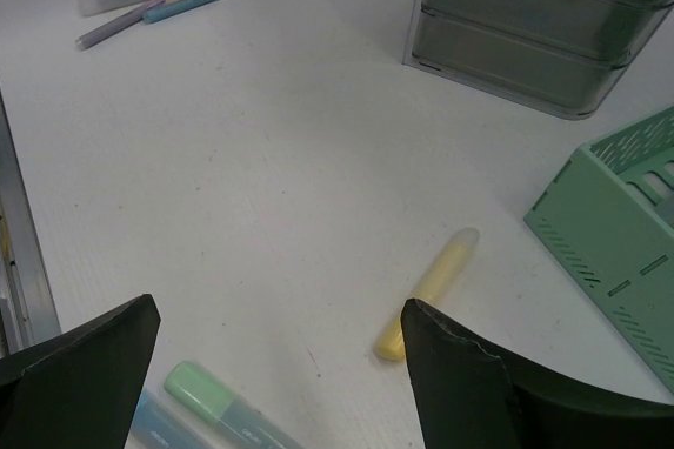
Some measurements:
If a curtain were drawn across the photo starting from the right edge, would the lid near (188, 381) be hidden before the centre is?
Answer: No
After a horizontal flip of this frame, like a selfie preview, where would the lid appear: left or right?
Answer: Right
